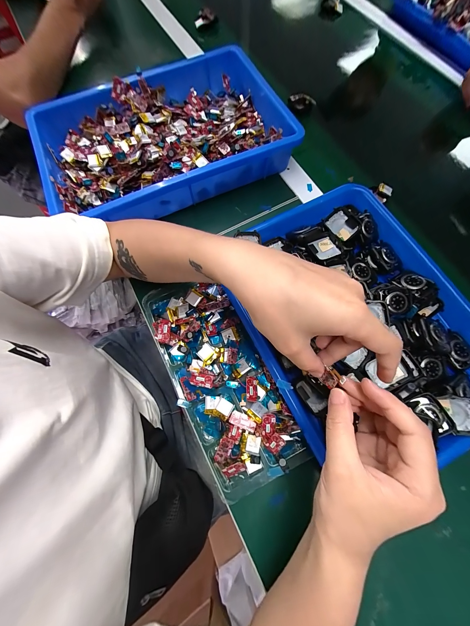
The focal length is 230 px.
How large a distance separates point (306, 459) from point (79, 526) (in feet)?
0.68

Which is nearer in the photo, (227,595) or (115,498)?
(115,498)

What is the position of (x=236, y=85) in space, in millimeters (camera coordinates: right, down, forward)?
(3, -388, 386)

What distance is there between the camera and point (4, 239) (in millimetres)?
183

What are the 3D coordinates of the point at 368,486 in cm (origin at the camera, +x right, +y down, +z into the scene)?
(8.9, 11.5, 15.0)

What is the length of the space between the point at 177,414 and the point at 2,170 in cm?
83.4

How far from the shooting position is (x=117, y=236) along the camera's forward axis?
24.6 centimetres

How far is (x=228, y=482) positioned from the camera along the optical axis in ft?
0.81

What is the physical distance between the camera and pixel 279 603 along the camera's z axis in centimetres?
19.3

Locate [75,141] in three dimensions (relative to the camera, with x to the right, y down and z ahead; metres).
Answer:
(-0.288, -0.308, 0.409)

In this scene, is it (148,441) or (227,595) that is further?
(227,595)

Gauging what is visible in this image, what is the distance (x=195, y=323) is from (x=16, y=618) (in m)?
0.24

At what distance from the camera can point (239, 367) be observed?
276mm

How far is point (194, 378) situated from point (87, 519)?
0.473 feet

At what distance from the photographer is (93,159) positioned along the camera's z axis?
1.248 feet

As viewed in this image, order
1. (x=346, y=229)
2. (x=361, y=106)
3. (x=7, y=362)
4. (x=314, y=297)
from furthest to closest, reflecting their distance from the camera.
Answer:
(x=361, y=106) > (x=346, y=229) > (x=7, y=362) > (x=314, y=297)

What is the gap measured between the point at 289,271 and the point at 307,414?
17.1cm

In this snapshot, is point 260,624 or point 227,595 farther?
point 227,595

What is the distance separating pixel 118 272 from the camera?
0.28m

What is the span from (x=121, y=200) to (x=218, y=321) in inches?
8.00

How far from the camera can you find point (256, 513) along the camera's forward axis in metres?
0.24

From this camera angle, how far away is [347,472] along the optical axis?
0.511ft

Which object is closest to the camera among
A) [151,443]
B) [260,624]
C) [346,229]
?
[260,624]
